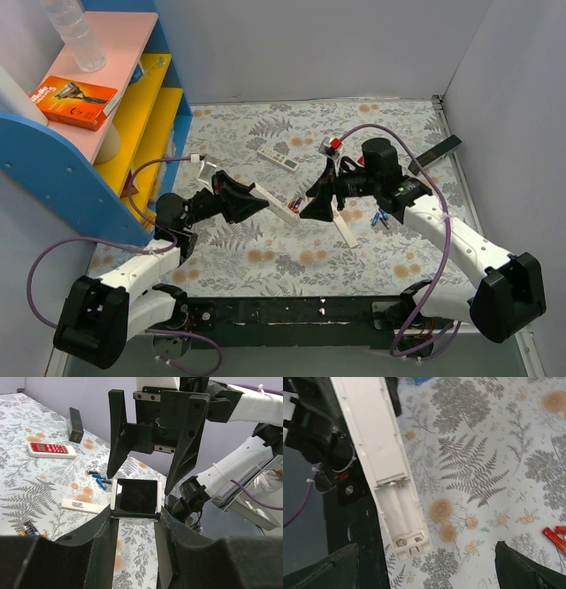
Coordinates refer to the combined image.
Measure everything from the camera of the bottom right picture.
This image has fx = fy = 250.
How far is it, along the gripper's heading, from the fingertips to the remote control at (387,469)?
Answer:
4.3 cm
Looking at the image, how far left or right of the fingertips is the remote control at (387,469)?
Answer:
left: 2.5 cm
